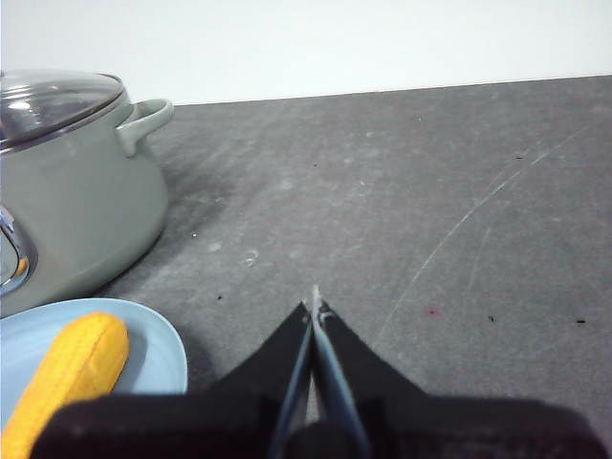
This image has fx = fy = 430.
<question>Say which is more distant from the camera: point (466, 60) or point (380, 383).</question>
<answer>point (466, 60)</answer>
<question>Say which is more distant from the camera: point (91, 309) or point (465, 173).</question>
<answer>point (465, 173)</answer>
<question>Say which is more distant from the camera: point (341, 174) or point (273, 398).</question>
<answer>point (341, 174)</answer>
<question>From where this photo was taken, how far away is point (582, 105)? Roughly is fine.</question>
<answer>559mm</answer>
